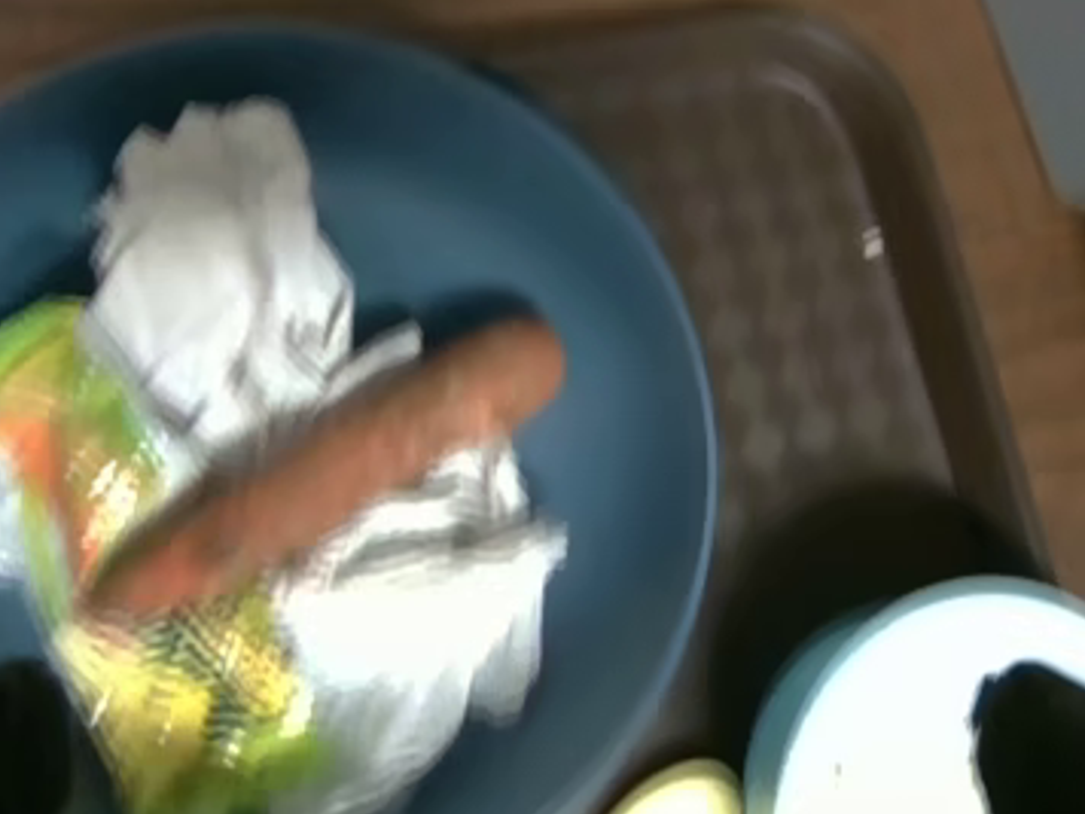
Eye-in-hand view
> Excluding the object nearer the right edge of the view, which one remains, the orange-brown sausage or the yellow-green wrapper?
A. the yellow-green wrapper
B. the orange-brown sausage
A
> In a mirror-image copy of this picture, where would the orange-brown sausage be relative to the yellow-green wrapper: right or left?
A. right
B. left
B
